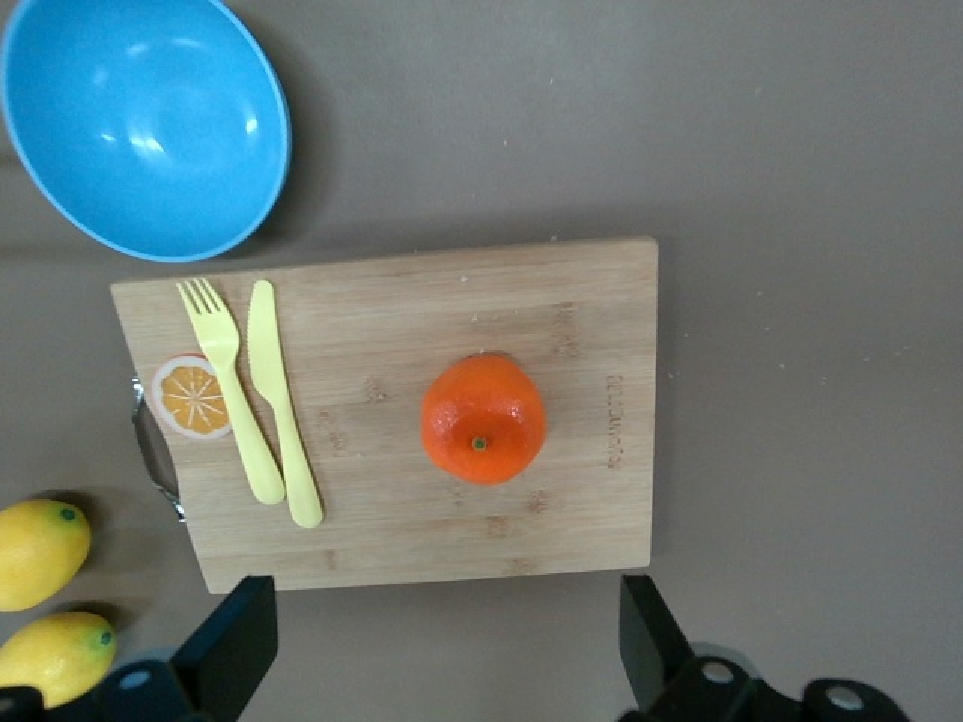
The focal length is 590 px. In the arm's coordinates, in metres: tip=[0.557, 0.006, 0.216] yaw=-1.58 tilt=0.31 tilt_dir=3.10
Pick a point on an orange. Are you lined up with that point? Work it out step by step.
Orange: at (483, 412)
Going straight down, the gripper lands at: (472, 334)
Offset right in the picture ≈ 0.007 m
Offset up in the picture ≈ -0.027 m
Picture right, in the arm's axes = (cos(yaw), sin(yaw)) = (cos(-1.58), sin(-1.58)) = (-0.009, -1.000)
Picture up, in the arm's axes = (-sin(yaw), cos(yaw)) = (1.000, -0.009)
Move = offset right · picture right + offset up · picture up = 0.007 · (-0.009, -1.000) + (-0.027) · (1.000, -0.009) = (-0.027, -0.007) m
New position = tip + move = (0.557, 0.006) + (-0.027, -0.007) = (0.530, -0.001) m
Length of the move = √((-0.027)² + (-0.007)²) = 0.028 m
Lined up (within 0.02 m)? 0.028 ≥ 0.02, so no
